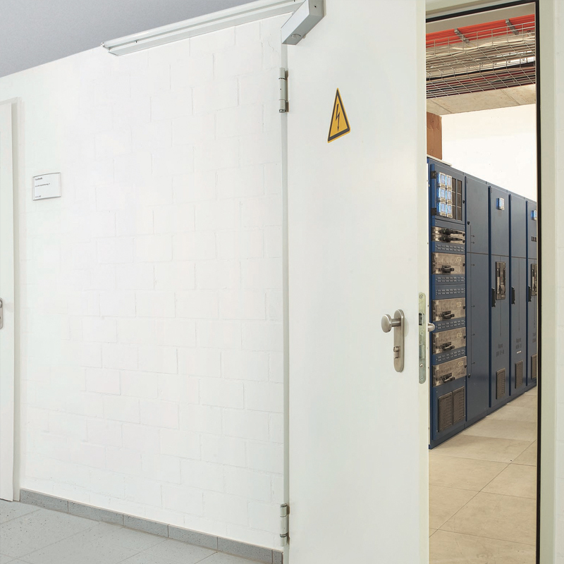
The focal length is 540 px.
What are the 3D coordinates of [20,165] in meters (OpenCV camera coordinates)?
(-1.52, -0.68, 3.11)

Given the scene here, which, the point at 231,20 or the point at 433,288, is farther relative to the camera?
the point at 433,288

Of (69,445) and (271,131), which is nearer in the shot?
(271,131)

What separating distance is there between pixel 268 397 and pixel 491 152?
5.23 m

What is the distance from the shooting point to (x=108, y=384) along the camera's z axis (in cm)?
278

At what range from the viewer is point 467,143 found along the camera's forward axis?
252 inches

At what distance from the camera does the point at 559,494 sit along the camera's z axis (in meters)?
1.80

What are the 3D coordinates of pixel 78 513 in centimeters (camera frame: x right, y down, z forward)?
(-109, 124, 287)

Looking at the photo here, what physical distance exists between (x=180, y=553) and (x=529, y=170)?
5796 mm

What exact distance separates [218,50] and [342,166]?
1050 mm

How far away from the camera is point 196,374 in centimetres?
251

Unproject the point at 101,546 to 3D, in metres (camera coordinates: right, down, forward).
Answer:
(-0.85, 1.24, 2.52)

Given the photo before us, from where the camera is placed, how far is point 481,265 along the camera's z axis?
188 inches

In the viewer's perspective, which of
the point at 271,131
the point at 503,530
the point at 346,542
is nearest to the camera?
the point at 346,542

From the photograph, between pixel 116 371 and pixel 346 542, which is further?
pixel 116 371

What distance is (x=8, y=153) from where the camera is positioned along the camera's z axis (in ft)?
10.2

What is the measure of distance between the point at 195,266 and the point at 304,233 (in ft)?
2.16

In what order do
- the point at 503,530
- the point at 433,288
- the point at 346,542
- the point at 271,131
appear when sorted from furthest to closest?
1. the point at 433,288
2. the point at 503,530
3. the point at 271,131
4. the point at 346,542

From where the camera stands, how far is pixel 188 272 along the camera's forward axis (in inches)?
99.3

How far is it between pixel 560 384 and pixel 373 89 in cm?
114

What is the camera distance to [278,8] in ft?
7.29

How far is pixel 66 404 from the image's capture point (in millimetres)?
2934

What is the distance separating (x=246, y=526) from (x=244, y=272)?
1.13 meters
